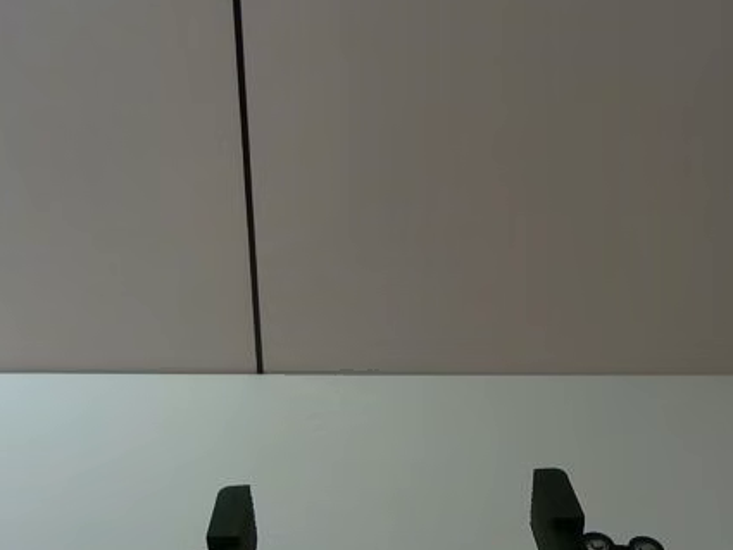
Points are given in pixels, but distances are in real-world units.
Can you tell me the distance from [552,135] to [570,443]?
184 millimetres

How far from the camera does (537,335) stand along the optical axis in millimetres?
460

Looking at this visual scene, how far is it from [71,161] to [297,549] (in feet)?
0.848

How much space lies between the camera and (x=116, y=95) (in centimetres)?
38.8

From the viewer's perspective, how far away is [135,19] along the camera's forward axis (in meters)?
0.370

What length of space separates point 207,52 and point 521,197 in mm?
199

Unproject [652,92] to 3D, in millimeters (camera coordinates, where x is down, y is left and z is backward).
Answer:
(-103, -161, -381)

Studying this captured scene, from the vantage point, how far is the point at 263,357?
468mm

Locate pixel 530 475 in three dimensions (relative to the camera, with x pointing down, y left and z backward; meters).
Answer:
(0.115, -0.094, -0.384)

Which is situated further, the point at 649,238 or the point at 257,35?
the point at 649,238

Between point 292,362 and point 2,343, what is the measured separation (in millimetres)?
200

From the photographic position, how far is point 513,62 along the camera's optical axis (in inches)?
14.79

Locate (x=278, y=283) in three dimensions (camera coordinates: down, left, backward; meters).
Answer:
(0.006, 0.057, -0.443)

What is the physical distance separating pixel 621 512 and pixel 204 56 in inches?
13.30

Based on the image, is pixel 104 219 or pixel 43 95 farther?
pixel 104 219

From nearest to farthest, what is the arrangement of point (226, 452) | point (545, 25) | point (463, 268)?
point (545, 25), point (226, 452), point (463, 268)

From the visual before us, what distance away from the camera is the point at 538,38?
1.212ft

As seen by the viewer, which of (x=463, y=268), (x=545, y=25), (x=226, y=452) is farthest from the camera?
(x=463, y=268)

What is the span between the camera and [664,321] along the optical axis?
1.485 ft

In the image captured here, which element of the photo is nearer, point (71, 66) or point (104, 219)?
point (71, 66)

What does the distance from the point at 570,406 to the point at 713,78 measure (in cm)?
21.2

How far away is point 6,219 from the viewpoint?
425 millimetres

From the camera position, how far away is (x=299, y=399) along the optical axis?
44.1 centimetres
